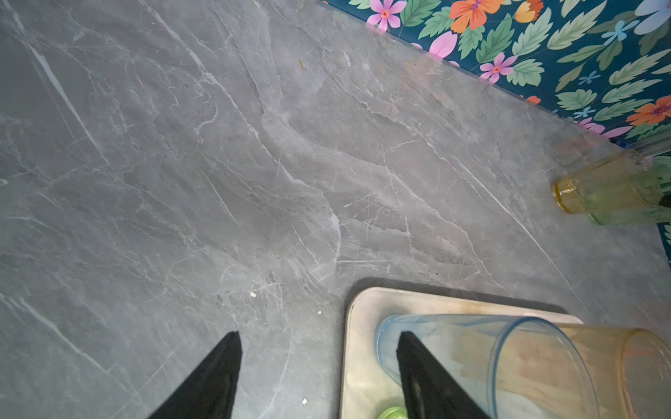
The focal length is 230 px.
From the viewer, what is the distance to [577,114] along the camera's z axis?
528 mm

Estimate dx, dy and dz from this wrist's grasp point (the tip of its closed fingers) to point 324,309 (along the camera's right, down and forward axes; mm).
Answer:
(3, 46, 154)

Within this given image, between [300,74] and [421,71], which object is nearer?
[300,74]

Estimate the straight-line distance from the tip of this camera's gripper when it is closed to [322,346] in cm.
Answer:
16.3

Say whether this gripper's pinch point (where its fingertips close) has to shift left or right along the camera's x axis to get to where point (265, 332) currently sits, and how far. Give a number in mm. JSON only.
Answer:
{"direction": "left", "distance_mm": 54}

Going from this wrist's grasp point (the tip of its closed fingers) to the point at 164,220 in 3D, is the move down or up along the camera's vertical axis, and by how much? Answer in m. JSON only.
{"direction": "up", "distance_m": 0.043}

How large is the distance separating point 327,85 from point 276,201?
0.578ft

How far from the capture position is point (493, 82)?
481 mm

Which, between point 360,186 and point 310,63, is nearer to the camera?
point 360,186

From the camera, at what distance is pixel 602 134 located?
1.869ft

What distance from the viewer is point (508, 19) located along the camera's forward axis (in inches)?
15.08

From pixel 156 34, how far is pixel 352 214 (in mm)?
298

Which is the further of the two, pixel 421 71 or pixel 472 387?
pixel 421 71

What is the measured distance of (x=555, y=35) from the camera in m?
0.395

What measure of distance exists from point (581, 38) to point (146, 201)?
67.8 centimetres

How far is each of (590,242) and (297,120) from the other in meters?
0.546

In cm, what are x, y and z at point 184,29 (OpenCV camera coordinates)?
(-16.5, -20.4, 28.1)

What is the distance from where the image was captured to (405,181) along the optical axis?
32.5 cm

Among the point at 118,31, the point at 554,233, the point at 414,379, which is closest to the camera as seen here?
the point at 414,379

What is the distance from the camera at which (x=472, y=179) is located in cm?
36.6

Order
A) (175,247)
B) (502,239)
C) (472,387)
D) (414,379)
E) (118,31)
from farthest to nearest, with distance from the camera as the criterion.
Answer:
(502,239)
(118,31)
(175,247)
(472,387)
(414,379)

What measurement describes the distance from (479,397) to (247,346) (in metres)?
0.181

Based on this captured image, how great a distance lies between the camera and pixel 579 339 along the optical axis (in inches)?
7.15

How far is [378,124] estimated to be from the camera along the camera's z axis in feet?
1.104

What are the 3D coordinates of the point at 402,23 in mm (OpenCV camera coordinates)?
(139, -305, 407)

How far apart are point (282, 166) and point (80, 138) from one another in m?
0.188

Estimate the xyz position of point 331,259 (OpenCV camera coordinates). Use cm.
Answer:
(0.9, 5.1, 26.4)
